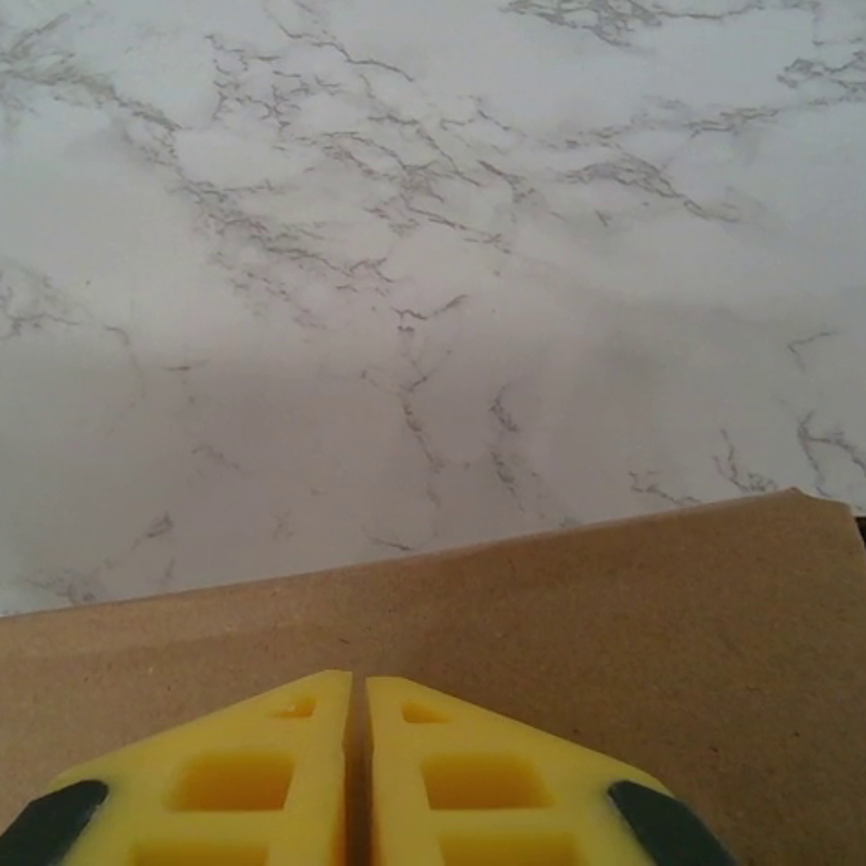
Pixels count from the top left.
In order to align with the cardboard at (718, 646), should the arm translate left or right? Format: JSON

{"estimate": "right"}

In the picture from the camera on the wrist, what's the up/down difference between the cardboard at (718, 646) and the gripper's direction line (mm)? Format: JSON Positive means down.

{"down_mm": -4}

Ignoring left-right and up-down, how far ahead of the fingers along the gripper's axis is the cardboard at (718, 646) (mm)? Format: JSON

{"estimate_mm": 8}

